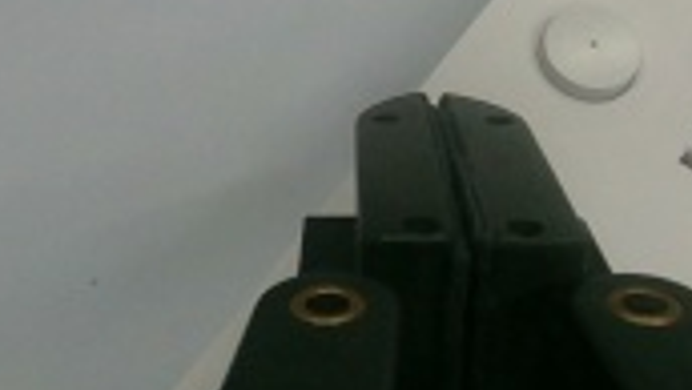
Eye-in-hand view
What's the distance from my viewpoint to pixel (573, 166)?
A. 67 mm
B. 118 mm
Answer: B
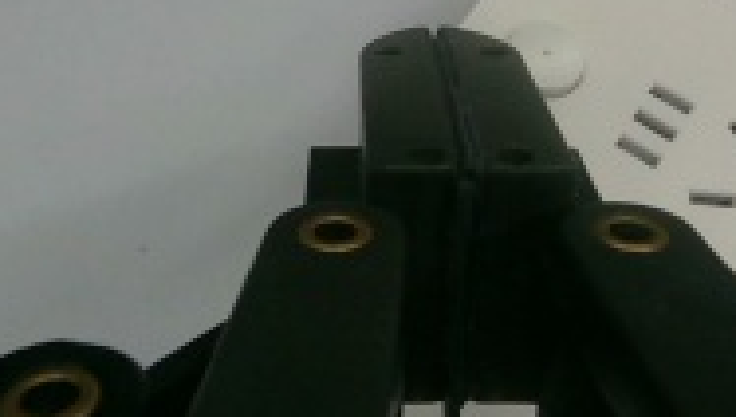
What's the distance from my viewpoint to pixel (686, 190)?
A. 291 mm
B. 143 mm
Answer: B
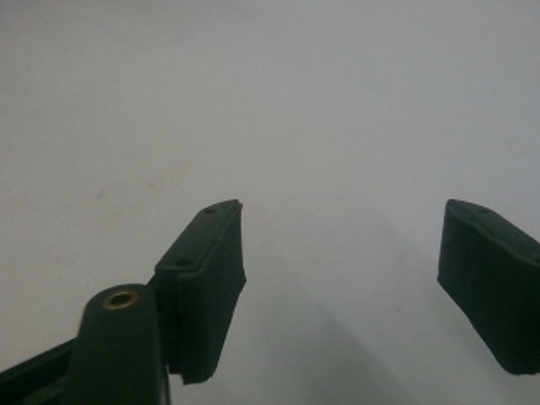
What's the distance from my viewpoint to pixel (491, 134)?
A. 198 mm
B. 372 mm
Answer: A
